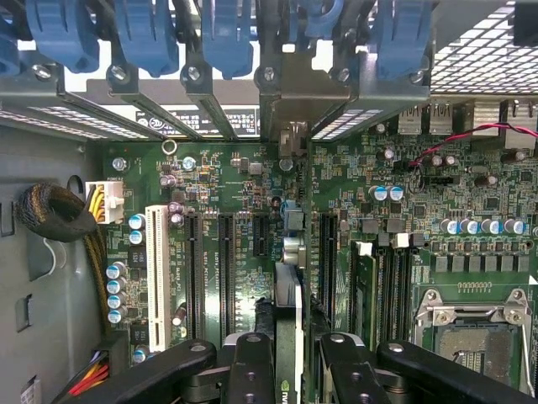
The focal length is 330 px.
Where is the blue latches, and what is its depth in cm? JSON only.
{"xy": [226, 33], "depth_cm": 7.6}
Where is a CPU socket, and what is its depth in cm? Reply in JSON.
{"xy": [475, 336], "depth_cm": 20.9}
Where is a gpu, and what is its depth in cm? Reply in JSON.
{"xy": [286, 310], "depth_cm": 13.0}
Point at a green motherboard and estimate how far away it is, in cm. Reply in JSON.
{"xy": [235, 167], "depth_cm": 20.0}
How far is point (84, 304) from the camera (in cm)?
18.9
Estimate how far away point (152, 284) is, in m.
0.192
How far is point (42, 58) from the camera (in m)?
0.087
